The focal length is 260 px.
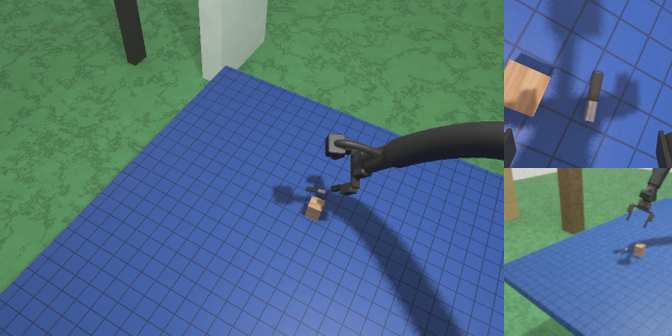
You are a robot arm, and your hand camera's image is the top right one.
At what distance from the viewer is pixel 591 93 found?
228mm

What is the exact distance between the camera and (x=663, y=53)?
0.258 meters

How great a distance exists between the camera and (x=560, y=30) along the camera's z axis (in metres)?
0.230

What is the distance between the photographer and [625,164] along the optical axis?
0.246 m

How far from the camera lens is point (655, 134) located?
0.254 m
